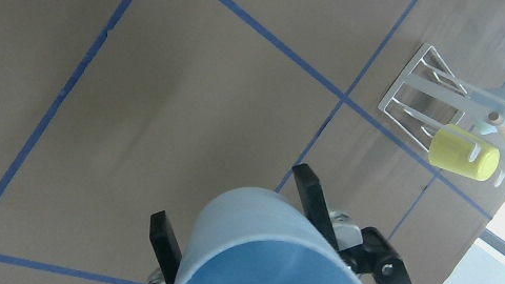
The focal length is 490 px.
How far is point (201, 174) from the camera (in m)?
0.677
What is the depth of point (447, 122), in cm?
95.0
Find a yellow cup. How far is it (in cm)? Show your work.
Position in the image: (453, 145)
Edge pixels: (454, 173), (474, 134)
Size in pixels = sqrt((474 - 454)**2 + (173 - 134)**2) = 44 px
Real size ~ 7.0 cm
Depth = focal length * real size / size in pixels = 490 * 7.0 / 44 = 78.0 cm
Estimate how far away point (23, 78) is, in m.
0.494
